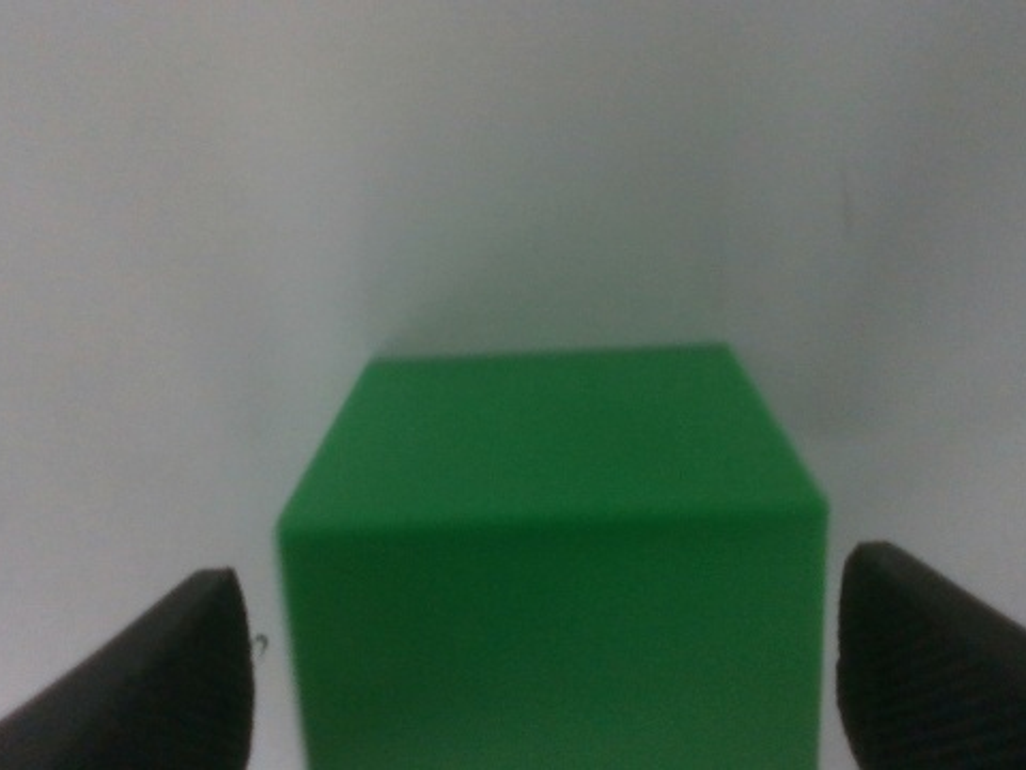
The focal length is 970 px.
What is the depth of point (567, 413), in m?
0.119
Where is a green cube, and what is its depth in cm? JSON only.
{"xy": [552, 525], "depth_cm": 9.5}
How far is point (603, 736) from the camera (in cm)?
10.0
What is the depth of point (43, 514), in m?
0.135
